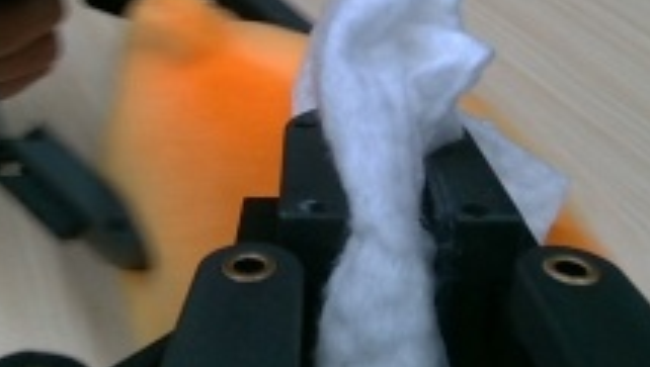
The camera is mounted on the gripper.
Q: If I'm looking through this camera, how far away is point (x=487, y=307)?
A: 8.0 centimeters.
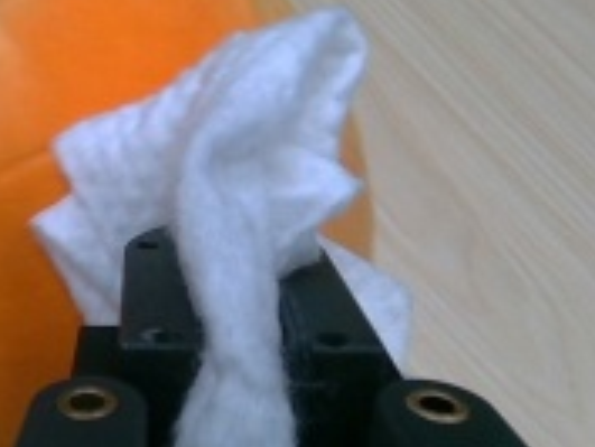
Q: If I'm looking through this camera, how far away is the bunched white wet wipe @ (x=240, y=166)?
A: 9.5 centimeters.
